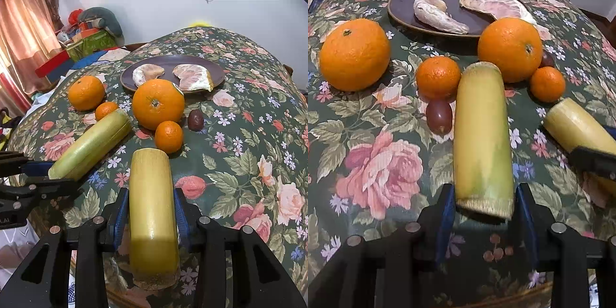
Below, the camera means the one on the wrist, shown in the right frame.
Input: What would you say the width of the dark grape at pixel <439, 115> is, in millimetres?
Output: 19 mm.
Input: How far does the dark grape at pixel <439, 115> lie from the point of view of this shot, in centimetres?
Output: 13.8 cm.
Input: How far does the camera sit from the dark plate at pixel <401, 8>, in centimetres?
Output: 20.1 cm.
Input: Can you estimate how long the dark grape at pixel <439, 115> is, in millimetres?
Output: 26 mm.
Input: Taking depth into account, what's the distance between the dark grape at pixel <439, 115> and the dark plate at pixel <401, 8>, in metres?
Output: 0.178 m.
